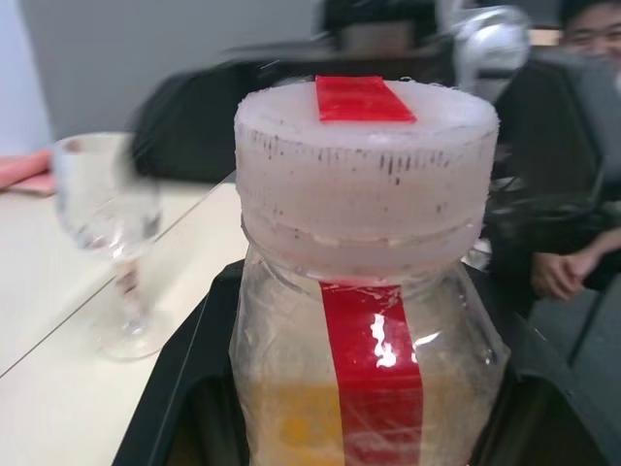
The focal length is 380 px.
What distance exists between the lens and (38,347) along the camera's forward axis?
12.28 inches

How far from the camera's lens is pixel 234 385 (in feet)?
0.20

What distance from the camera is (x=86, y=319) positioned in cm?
34.2

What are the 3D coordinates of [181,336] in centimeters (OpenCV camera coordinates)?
(-2.2, 1.7, 6.5)

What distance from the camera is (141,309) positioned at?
13.97 inches

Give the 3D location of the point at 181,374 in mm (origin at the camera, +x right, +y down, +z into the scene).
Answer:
(-20, 21, 58)

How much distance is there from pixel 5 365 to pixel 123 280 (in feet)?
0.34

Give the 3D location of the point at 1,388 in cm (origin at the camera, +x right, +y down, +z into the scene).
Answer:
(-22.7, 11.2, 27.7)

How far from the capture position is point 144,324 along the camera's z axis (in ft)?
1.12

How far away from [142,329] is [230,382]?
31.5 centimetres

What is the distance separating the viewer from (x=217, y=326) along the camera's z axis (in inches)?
2.57

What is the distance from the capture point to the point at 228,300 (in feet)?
0.23

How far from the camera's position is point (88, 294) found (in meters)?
0.37

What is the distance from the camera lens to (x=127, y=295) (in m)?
0.34
